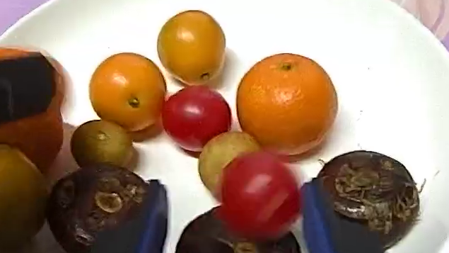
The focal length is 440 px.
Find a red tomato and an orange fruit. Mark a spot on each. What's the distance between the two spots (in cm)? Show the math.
Red tomato: pixel (257, 183), depth ≈ 12.7 cm
Orange fruit: pixel (285, 100), depth ≈ 17.7 cm
Difference across the image ≈ 2.6 cm
Depth difference = 17.7 − 12.7 = 5.0 cm
Straight-line distance = √(difference across the image² + depth difference²) = √(2.6² + 5.0²) = 5.6 cm
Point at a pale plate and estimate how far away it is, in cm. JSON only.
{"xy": [406, 103], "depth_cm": 20.8}
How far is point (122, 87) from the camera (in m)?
0.188
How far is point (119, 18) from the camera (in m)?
0.269
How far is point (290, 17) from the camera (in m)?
0.264
